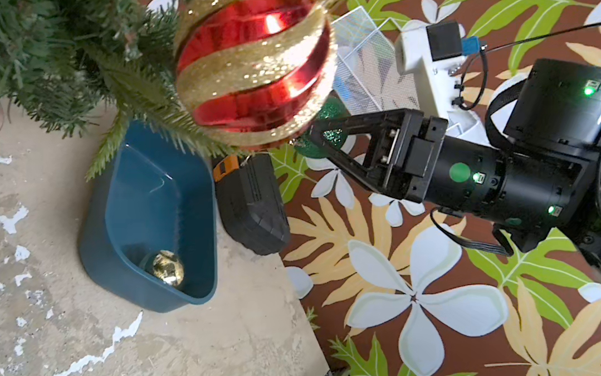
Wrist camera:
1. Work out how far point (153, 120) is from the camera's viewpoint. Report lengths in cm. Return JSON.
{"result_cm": 23.2}
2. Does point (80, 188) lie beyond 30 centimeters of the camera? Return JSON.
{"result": true}
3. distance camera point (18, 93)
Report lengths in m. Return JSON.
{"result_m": 0.173}
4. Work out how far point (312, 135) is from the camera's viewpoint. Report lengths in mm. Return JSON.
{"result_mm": 343}
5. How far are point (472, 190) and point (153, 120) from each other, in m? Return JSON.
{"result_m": 0.257}
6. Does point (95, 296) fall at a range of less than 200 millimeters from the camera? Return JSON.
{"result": false}
